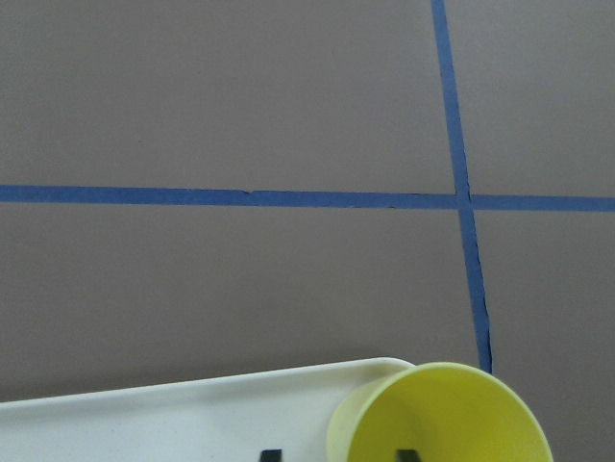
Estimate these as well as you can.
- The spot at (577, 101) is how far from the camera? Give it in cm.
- 31 cm
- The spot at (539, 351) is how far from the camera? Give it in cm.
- 26 cm
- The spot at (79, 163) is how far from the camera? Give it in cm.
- 25 cm
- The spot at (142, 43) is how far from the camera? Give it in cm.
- 28 cm
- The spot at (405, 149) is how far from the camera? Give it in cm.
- 28 cm
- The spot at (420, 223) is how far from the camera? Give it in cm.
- 27 cm
